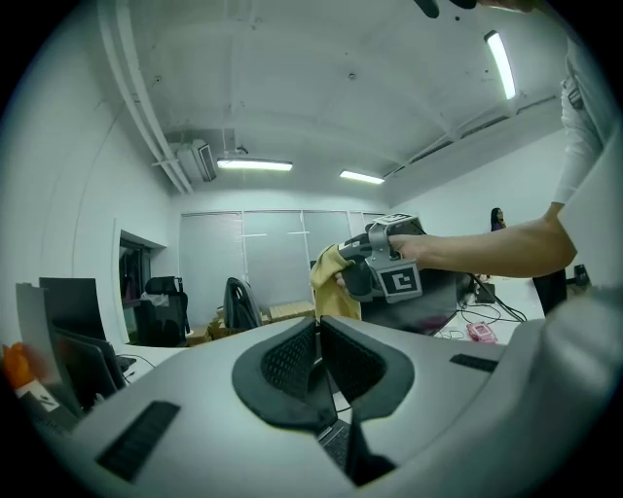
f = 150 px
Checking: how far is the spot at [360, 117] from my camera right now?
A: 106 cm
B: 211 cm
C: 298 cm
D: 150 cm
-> B
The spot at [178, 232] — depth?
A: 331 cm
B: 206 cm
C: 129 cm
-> B
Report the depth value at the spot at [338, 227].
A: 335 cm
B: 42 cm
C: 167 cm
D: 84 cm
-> A
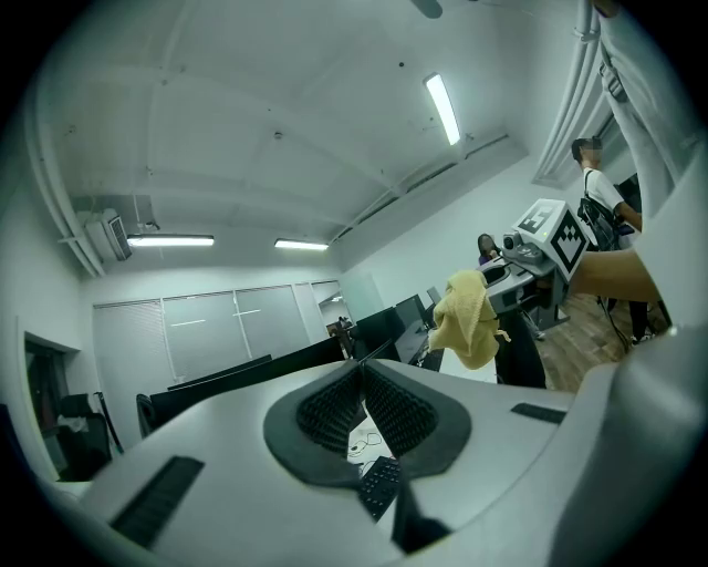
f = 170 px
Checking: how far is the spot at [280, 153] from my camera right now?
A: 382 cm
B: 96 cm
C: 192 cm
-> C
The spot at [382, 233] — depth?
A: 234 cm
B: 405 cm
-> B
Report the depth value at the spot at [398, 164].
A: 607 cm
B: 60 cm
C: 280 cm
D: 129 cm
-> C
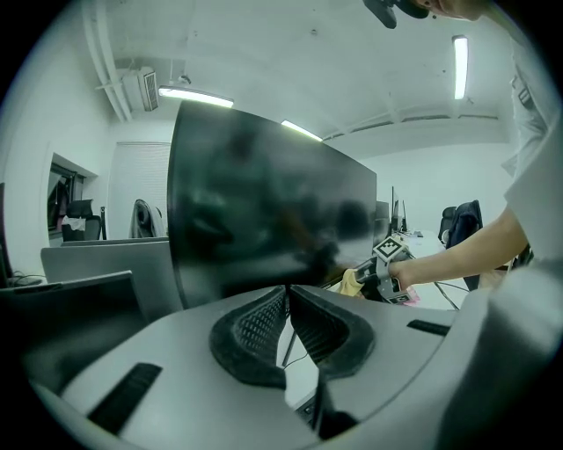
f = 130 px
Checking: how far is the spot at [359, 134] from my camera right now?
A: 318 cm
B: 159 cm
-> A
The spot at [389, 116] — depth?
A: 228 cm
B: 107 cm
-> A
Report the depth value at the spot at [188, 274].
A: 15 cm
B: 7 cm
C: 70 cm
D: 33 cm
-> A
